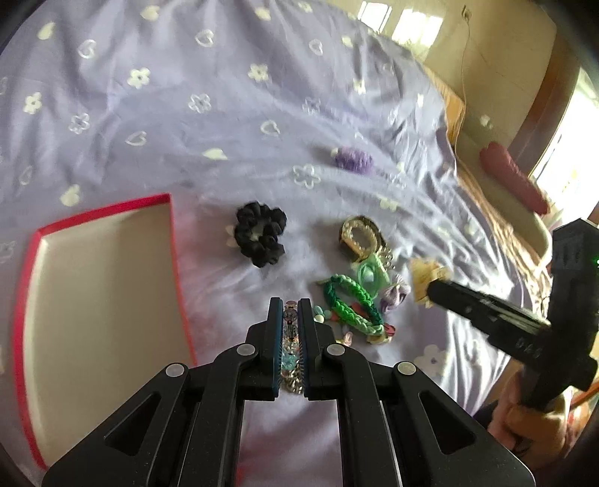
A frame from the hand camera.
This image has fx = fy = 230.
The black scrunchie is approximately 45 mm in width.
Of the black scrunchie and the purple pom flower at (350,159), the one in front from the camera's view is the black scrunchie.
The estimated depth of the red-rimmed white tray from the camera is 157 mm.
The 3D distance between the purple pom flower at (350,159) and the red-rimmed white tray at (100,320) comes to 432 mm.
